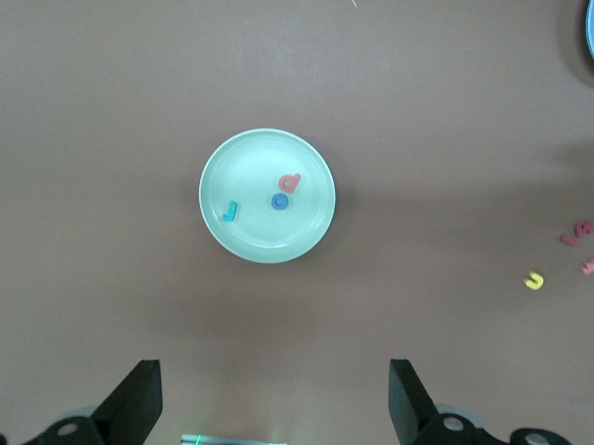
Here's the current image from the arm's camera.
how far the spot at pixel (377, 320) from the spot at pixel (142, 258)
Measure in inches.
The distance is about 15.4 in.
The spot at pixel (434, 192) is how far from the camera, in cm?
Approximately 57.9 cm.
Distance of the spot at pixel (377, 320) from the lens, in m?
0.635 m or so.
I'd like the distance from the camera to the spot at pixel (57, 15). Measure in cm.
Roughly 52.4 cm from the viewpoint.
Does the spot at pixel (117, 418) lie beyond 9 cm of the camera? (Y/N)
Y.
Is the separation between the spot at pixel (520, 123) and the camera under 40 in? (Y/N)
Y.
